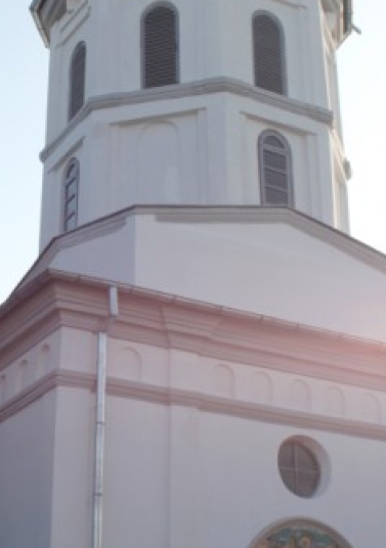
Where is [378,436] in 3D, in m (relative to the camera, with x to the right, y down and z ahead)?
(2.63, 2.31, 17.82)

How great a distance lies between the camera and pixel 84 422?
602 inches

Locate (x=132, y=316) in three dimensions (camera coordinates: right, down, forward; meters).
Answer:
(-0.78, 0.55, 16.05)

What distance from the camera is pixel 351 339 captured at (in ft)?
57.9

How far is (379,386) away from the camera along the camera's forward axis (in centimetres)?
1816

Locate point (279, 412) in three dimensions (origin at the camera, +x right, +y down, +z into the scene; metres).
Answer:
(1.17, 1.89, 16.97)

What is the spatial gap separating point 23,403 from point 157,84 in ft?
22.2

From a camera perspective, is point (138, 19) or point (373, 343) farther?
point (138, 19)

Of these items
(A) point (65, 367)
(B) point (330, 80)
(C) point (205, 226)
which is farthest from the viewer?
(B) point (330, 80)

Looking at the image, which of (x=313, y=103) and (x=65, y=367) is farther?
(x=313, y=103)

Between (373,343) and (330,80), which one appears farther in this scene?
(330,80)

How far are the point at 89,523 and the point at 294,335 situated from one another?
14.0ft

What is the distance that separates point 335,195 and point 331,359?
410 cm

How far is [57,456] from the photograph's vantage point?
49.0 ft

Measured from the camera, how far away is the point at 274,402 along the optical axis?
17079 millimetres

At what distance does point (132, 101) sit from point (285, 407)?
20.0 ft

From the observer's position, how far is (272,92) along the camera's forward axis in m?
20.8

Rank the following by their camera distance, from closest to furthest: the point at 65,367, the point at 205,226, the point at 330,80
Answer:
the point at 65,367, the point at 205,226, the point at 330,80

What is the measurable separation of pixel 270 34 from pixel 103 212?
4.53m

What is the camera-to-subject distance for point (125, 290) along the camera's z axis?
15.9 metres

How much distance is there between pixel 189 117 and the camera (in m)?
20.2

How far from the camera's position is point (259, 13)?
844 inches

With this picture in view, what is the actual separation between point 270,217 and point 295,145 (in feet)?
7.69
